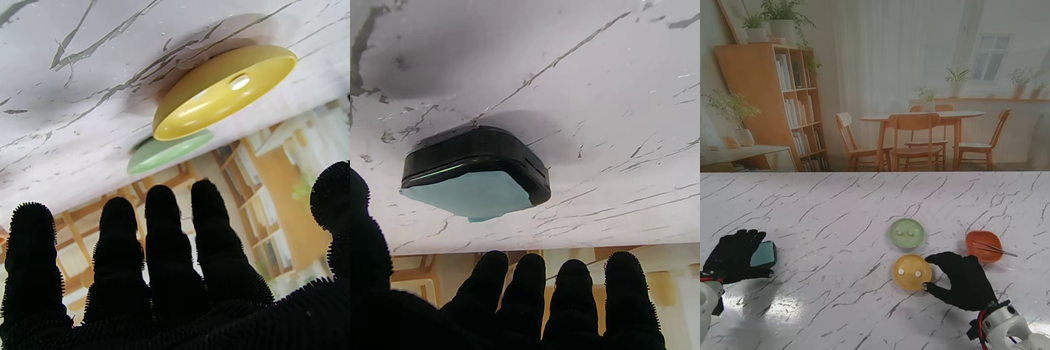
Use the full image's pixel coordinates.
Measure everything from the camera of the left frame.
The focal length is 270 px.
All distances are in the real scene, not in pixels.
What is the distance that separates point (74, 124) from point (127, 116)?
3.4 cm

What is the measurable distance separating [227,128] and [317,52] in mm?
168

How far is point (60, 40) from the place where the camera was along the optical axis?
8.8cm

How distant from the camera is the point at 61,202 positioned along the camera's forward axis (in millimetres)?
361

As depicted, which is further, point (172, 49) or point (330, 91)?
point (330, 91)

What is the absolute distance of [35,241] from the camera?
0.357 ft

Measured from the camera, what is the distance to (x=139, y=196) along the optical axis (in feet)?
1.94

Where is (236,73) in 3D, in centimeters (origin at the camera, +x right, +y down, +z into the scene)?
(2.9, -4.8, 12.5)

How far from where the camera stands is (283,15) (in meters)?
0.13

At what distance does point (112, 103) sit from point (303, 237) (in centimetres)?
75.3

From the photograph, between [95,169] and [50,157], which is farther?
[95,169]

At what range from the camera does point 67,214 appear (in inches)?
21.66

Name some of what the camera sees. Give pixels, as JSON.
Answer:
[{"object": "yellow dish", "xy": [220, 90]}]

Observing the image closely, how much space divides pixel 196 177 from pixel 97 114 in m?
0.49

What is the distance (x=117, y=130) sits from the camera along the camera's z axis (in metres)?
0.19

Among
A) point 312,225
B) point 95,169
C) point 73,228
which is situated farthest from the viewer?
point 312,225

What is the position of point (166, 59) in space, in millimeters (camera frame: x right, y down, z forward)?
(-4, -54, 126)

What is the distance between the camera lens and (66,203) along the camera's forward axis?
39.5cm
